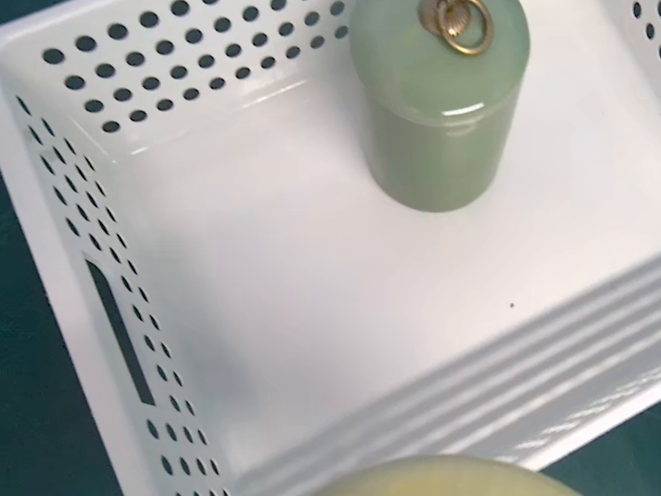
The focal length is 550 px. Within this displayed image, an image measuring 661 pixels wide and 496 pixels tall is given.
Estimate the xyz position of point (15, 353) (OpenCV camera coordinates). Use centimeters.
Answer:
(-15.7, 5.4, 32.2)

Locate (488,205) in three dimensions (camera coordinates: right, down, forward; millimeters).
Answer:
(89, -22, 305)

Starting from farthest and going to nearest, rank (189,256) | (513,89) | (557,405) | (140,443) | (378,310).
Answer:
1. (189,256)
2. (378,310)
3. (557,405)
4. (513,89)
5. (140,443)

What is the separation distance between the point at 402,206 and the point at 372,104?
7.3 centimetres

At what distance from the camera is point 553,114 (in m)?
0.318

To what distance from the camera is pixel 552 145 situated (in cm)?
31.2

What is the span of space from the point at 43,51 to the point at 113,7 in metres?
0.035

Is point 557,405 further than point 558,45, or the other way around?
point 558,45

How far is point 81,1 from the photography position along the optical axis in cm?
28.4

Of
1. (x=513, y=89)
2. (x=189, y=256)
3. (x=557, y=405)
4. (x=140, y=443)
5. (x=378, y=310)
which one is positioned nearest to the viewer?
(x=140, y=443)

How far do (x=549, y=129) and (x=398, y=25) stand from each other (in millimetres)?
125

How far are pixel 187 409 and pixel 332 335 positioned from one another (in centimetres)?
7.6

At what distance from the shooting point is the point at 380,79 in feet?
0.789

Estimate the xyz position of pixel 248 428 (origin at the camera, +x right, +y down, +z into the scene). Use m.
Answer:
(-0.040, 0.087, 0.284)

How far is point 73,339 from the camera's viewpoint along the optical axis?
0.738 ft

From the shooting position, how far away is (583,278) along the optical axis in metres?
0.283

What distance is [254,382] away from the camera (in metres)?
0.291

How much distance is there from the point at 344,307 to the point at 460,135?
0.106m

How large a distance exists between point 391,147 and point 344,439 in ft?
0.447

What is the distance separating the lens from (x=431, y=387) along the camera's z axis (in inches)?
10.88

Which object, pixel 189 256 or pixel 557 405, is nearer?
pixel 557 405

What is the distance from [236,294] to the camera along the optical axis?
0.308m

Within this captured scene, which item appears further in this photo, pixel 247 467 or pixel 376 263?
pixel 376 263
